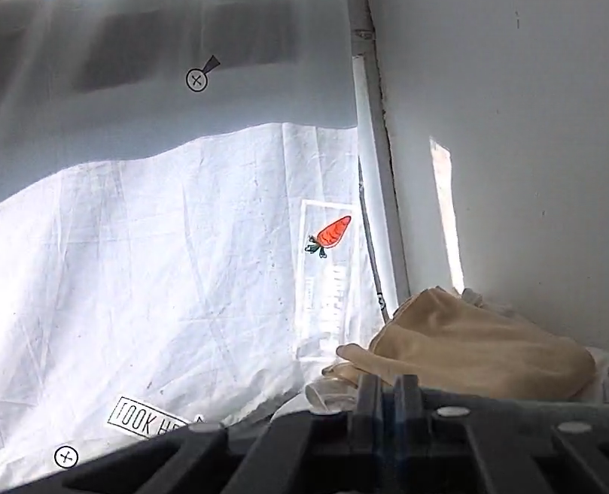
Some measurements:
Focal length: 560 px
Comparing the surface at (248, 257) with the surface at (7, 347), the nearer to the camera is the surface at (7, 347).
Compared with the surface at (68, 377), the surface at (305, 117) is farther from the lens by 13 cm.
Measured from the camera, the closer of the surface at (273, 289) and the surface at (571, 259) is the surface at (571, 259).
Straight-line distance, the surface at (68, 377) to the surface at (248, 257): 27 cm.
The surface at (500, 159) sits 65 cm from the camera.
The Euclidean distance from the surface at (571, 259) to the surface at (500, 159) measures 15 cm.
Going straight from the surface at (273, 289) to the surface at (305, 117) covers 22 cm.
